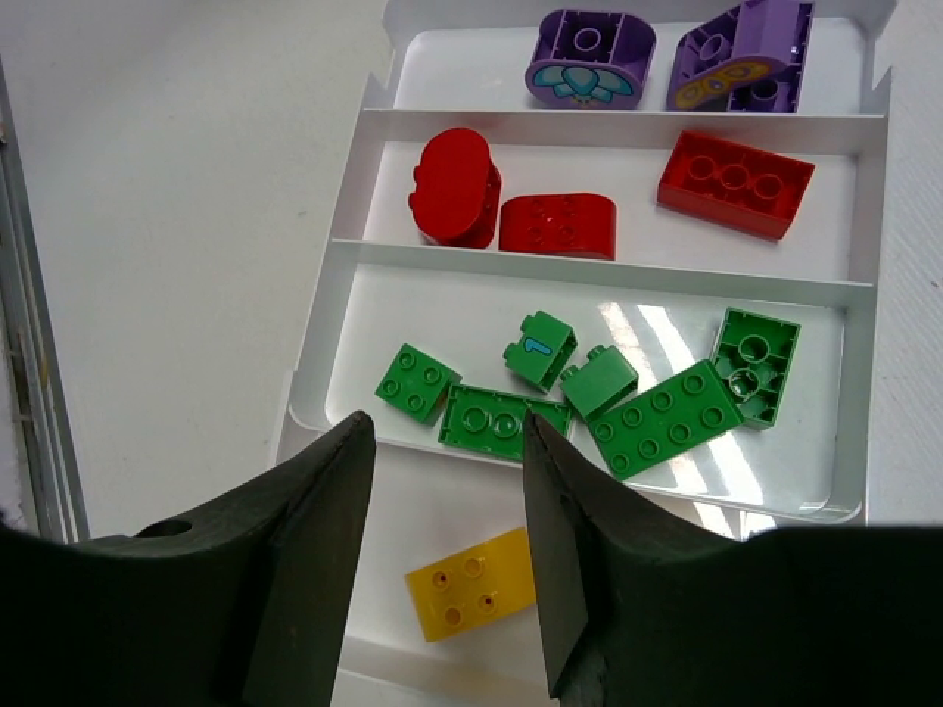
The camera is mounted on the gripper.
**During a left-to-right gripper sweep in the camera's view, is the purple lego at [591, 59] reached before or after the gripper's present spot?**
After.

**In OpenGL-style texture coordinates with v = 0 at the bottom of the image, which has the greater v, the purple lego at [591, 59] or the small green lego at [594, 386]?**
The purple lego.

